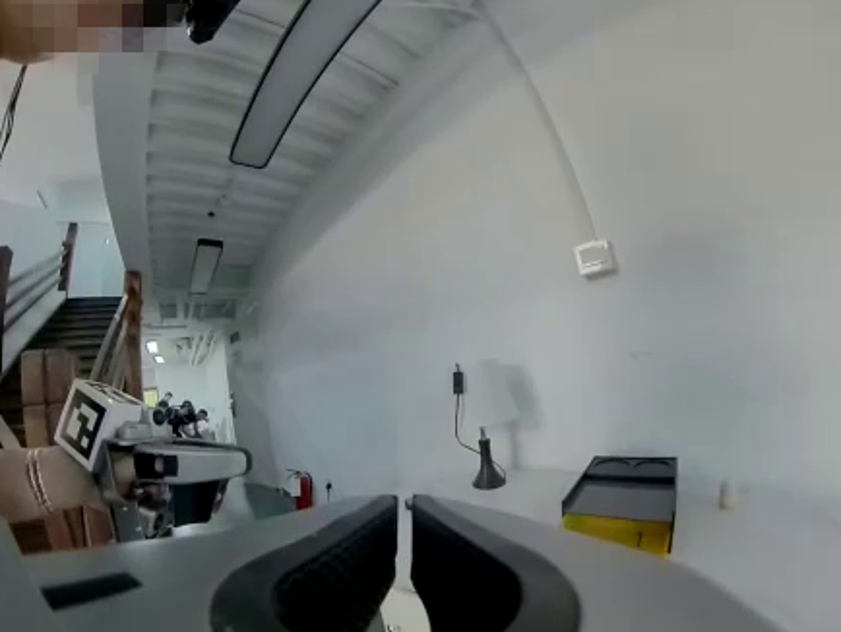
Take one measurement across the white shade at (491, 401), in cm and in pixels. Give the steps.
Real span ≈ 17.2 cm
Endpoints: (491, 361), (491, 425)
Span in pixels = 425 - 361 = 64 px
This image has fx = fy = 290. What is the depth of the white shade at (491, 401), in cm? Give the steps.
Depth = focal length * real span / span in pixels = 290 * 17.2 / 64 = 77.9 cm
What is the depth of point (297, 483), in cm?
200.4
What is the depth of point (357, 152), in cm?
148.4
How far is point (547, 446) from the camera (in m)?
0.824
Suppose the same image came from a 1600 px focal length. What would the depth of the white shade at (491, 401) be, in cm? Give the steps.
Depth = focal length * real span / span in pixels = 1600 * 17.2 / 64 = 430.0 cm
